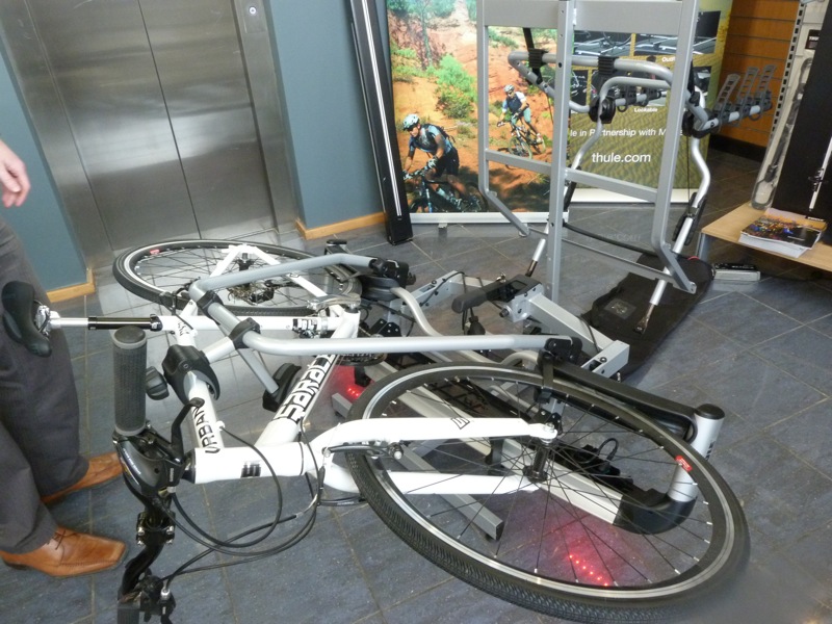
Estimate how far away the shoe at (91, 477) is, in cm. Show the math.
Opposite edges: (42, 498), (122, 467)
True size across the view ~ 24.5 cm
Size in pixels = sqrt((122 - 42)**2 + (498 - 467)**2) = 86 px
Focal length ~ 600 px
Distance from the camera = focal length * true size / size in pixels = 600 * 24.5 / 86 = 170.9 cm
